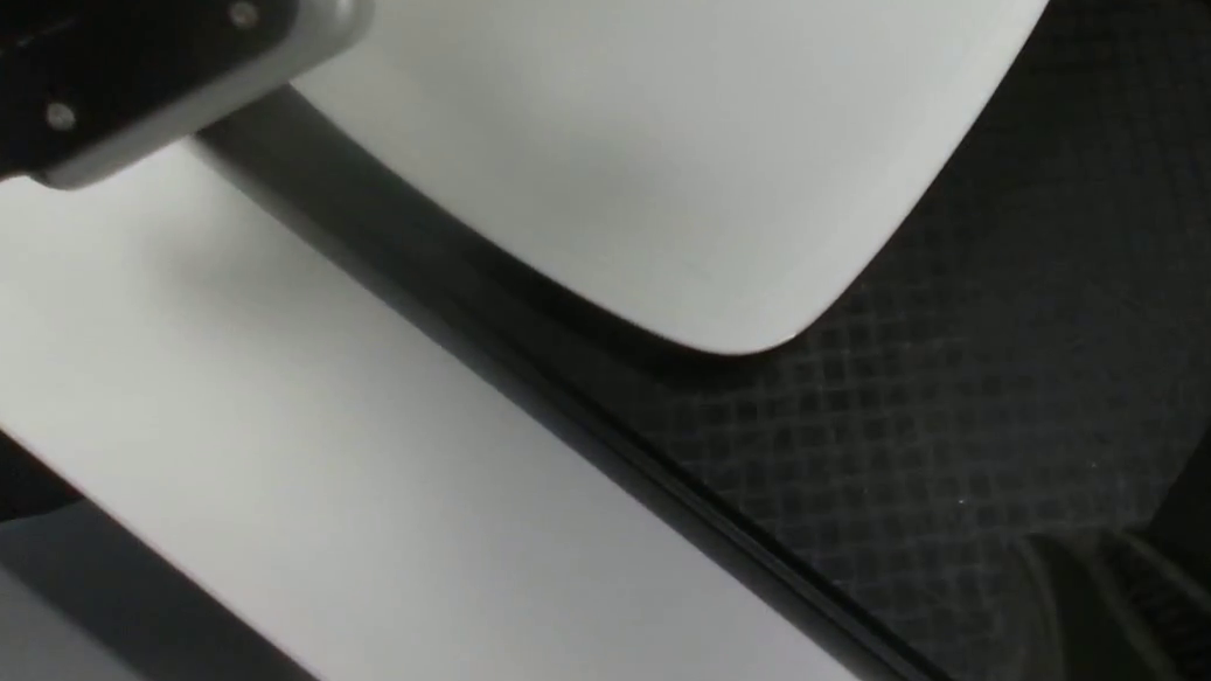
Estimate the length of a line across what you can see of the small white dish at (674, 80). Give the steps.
True size ≈ 20.9 cm
Edge pixels: (340, 125), (969, 125)
Size in pixels = 969 - 340 = 629 px
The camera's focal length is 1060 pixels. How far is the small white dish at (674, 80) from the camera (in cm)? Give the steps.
Distance from the camera = focal length * true size / size in pixels = 1060 * 20.9 / 629 = 35.2 cm
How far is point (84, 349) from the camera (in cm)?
33.9
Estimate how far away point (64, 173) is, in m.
0.224
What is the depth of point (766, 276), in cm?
34.8
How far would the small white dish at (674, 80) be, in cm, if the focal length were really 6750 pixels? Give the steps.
Distance from the camera = focal length * true size / size in pixels = 6750 * 20.9 / 629 = 224.3 cm
